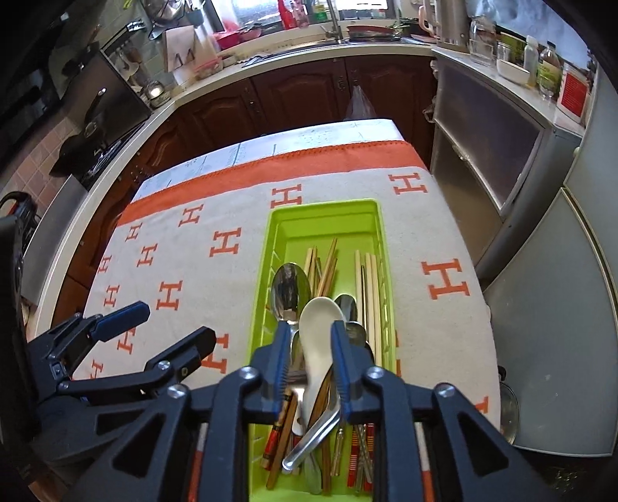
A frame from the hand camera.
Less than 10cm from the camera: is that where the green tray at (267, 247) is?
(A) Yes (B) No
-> B
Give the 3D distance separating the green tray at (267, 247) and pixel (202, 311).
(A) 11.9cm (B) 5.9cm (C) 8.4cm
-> A
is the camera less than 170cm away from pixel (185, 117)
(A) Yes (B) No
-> A
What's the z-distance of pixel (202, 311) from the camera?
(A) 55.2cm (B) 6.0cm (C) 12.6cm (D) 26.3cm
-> D
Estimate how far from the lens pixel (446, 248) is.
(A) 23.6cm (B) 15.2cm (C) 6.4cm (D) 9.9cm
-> A
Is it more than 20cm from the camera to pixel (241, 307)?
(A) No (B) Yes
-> B
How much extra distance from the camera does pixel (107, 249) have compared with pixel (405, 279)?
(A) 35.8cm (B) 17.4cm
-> B
